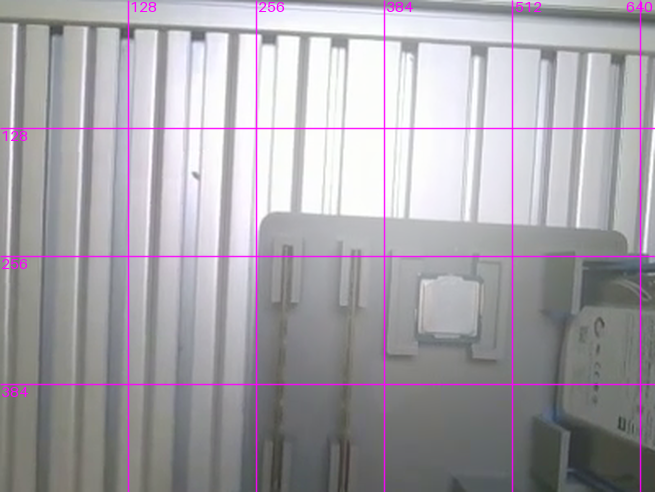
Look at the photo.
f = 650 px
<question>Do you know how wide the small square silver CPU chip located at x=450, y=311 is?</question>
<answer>Roughly 0.033 m.</answer>
